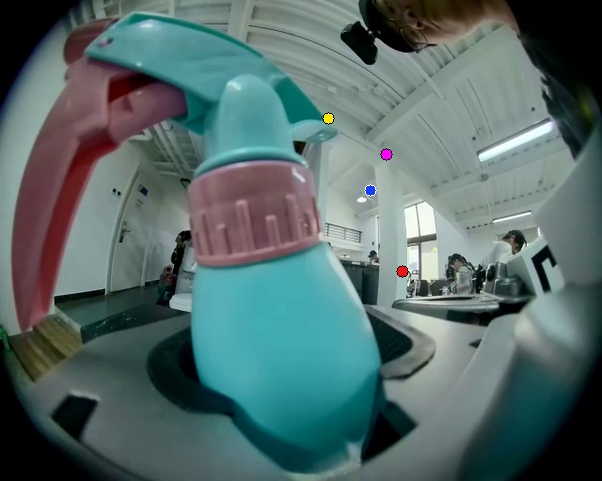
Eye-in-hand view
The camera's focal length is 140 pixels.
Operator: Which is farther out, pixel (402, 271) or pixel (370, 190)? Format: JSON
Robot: {"answer": "pixel (370, 190)"}
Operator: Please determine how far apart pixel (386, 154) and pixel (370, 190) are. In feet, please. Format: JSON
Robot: {"answer_ft": 18.8}
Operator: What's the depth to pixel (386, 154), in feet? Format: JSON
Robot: {"answer_ft": 5.2}
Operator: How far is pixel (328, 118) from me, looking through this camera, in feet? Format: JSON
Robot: {"answer_ft": 4.1}
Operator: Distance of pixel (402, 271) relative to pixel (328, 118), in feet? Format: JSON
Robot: {"answer_ft": 5.9}
